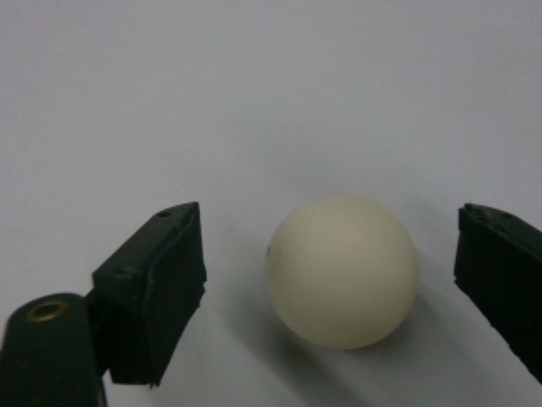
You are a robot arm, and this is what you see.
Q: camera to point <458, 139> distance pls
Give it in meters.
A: 0.139 m.
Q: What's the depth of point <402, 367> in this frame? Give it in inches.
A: 4.0 in.
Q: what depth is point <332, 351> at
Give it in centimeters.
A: 10.6 cm.
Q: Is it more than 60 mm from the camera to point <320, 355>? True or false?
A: True.
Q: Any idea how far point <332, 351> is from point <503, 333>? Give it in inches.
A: 1.8 in.
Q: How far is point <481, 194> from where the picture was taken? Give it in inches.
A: 5.0 in.
